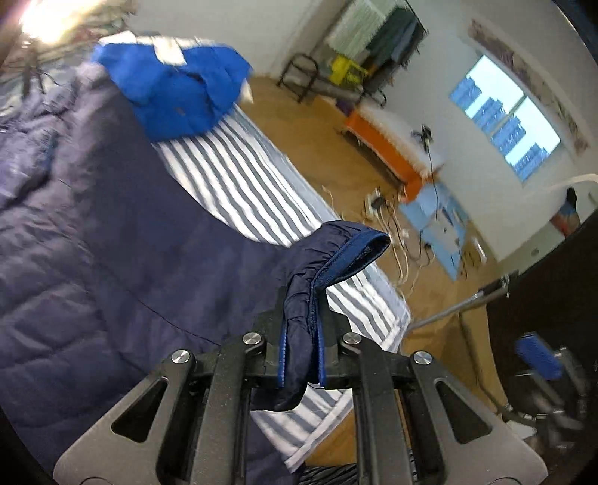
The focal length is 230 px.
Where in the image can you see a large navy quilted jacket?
(93, 243)

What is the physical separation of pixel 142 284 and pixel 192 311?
51 millimetres

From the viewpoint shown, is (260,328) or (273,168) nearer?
(260,328)

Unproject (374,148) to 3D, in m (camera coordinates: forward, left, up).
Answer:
(1.391, -0.495, 0.581)

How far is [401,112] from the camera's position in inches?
92.72

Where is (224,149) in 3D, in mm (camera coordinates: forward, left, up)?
(342, 123, 141)

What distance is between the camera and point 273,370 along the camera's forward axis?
62mm

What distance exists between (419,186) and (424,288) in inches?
26.82

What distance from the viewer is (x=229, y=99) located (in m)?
0.326

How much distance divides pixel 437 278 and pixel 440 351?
422 mm

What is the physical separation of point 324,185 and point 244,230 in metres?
0.770

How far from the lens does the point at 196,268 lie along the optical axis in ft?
0.664

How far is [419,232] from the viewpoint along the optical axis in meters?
1.216

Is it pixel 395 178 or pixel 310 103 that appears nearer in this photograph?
pixel 395 178

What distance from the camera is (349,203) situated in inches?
39.41

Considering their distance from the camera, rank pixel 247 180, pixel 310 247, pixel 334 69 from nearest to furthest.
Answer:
1. pixel 310 247
2. pixel 247 180
3. pixel 334 69

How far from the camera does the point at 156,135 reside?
0.273 m

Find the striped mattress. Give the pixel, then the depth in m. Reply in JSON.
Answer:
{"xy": [232, 186], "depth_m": 0.308}

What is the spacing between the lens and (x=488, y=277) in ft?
5.412
